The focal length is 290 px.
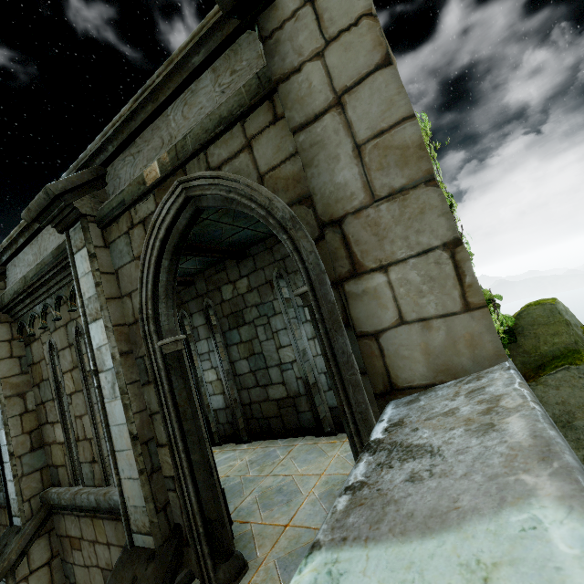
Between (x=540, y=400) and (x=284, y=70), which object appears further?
(x=540, y=400)

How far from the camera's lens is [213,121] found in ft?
8.72

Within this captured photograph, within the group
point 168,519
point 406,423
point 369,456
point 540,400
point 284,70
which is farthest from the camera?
point 540,400

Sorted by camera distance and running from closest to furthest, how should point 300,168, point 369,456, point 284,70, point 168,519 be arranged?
point 369,456 < point 284,70 < point 300,168 < point 168,519

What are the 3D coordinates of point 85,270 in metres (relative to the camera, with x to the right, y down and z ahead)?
(-2.57, -0.27, 3.63)

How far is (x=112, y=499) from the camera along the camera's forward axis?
3.95m

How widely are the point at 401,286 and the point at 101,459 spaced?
511 cm

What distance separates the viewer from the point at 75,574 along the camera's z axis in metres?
4.83

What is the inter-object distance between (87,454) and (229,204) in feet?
15.3

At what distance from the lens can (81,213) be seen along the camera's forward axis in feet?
11.5

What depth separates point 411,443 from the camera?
3.55ft

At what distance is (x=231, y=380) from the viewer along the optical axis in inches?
287

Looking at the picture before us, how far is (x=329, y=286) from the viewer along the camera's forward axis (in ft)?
7.30

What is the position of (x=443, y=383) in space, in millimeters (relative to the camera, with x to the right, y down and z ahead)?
(808, 490, 1562)

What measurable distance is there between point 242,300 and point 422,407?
5750mm

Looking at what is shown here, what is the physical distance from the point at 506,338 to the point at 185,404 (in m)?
4.22

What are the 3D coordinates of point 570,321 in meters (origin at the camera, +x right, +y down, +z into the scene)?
(3.57, 0.38, 3.74)

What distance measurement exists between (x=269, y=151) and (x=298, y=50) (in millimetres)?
725

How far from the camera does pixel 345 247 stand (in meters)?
1.81

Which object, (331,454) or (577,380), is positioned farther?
(331,454)

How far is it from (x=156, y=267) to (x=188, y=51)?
218cm

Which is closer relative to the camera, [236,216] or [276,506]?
[276,506]

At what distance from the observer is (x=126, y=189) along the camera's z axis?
3.33m
